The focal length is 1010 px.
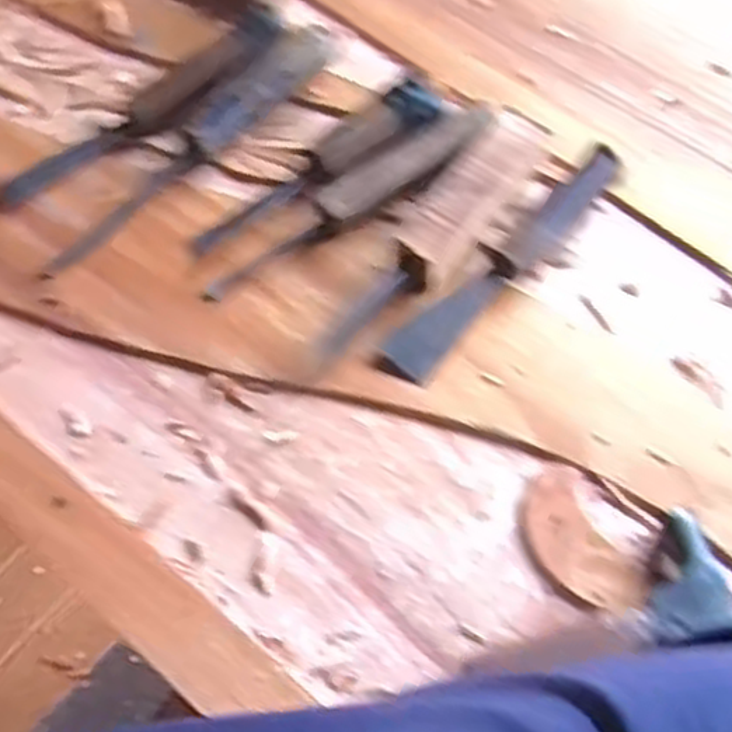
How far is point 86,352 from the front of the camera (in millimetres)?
611

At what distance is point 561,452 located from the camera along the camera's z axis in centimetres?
57.5

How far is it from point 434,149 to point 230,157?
0.135 meters

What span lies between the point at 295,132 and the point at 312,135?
1.4cm

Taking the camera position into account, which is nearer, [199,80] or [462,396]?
[462,396]

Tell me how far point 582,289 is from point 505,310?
54 millimetres

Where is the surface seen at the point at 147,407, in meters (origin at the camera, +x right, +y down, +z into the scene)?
(-0.127, 0.024, 0.592)

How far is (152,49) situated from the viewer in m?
0.715

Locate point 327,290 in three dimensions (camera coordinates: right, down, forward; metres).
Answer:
(-0.023, -0.046, 0.618)

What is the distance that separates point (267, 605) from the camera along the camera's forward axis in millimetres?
537

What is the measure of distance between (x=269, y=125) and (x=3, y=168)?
0.177 meters

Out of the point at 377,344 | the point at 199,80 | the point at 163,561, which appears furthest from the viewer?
the point at 199,80

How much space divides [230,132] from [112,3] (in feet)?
0.550

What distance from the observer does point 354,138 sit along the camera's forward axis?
65.2cm

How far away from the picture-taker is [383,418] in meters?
0.589

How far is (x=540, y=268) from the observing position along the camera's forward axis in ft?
2.066

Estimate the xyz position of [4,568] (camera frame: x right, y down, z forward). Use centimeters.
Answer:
(-52.2, 29.4, 146.8)

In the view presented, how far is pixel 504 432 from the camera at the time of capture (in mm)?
581

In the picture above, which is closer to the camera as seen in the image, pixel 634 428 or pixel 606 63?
pixel 634 428

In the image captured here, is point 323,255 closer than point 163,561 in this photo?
No

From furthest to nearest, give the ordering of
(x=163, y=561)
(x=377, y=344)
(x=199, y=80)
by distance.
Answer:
(x=199, y=80)
(x=377, y=344)
(x=163, y=561)

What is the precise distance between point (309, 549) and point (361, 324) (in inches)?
5.49

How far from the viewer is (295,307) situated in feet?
2.023
